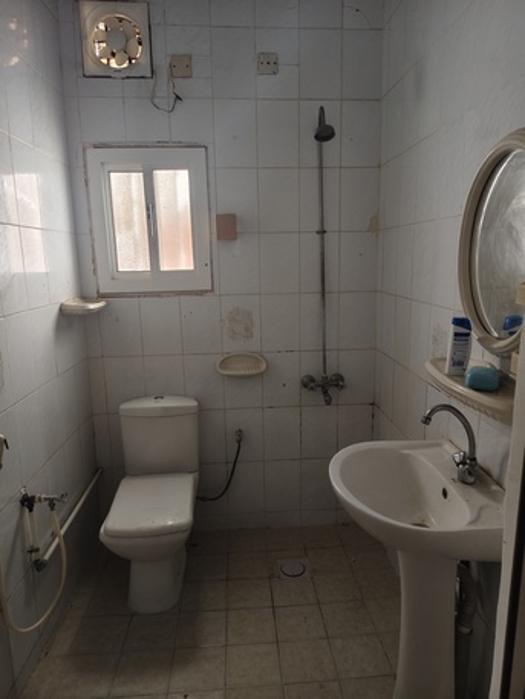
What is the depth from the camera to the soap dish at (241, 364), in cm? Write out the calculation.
Edge pixels: (217, 366), (266, 364)
Actual size across the line of sight ≈ 25.1 cm
Apparent size = √((266 - 217)² + (366 - 364)²) = 49 px
Focal length ≈ 460 px
Depth = focal length · actual size / apparent size = 460 · 25.1 / 49 = 235.6 cm
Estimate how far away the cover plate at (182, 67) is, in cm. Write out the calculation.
Edge pixels: (180, 54), (180, 78)
Actual size across the line of sight ≈ 11.0 cm
Apparent size = 78 - 54 = 24 px
Depth = focal length · actual size / apparent size = 460 · 11.0 / 24 = 210.8 cm
